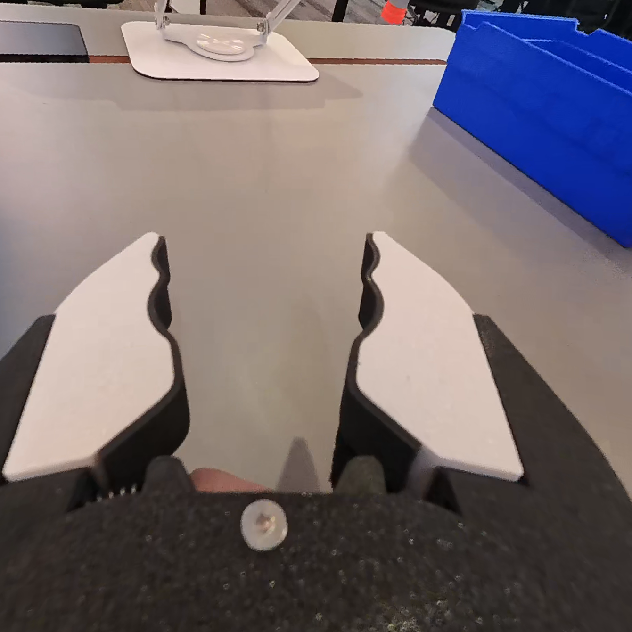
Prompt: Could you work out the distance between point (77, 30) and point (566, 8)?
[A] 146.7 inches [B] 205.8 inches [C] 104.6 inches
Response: A

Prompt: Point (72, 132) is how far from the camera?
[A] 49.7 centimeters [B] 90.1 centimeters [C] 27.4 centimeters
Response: C

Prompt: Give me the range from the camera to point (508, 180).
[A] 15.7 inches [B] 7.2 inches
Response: A

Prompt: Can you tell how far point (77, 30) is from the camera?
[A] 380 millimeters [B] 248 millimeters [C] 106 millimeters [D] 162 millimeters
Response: A

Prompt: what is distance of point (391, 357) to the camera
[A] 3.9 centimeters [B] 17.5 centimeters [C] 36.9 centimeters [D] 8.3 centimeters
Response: D

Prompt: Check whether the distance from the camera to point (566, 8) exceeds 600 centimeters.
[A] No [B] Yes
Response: A

